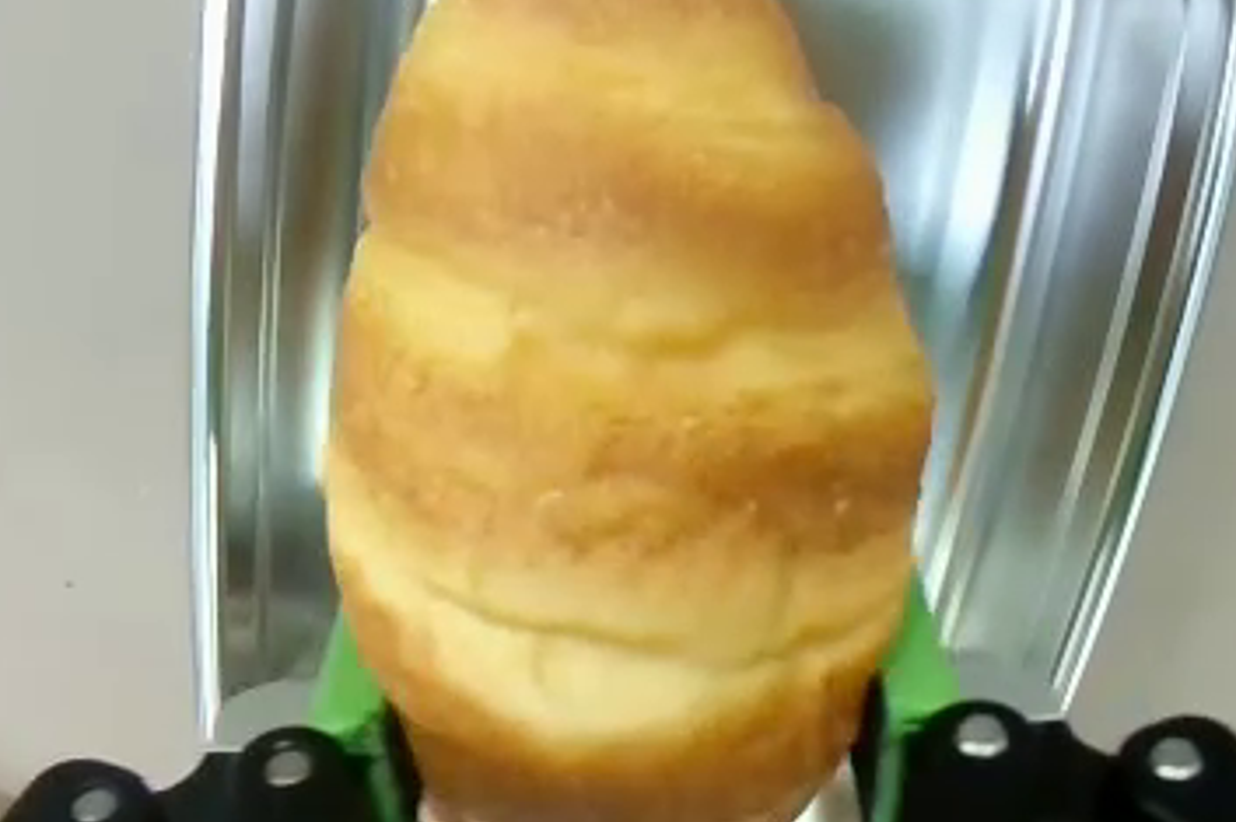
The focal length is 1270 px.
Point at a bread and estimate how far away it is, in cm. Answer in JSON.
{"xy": [625, 397], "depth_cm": 10.0}
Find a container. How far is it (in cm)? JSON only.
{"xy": [1143, 257], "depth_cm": 15.3}
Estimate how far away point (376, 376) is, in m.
0.107
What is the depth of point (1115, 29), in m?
0.168
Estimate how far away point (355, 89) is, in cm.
19.6
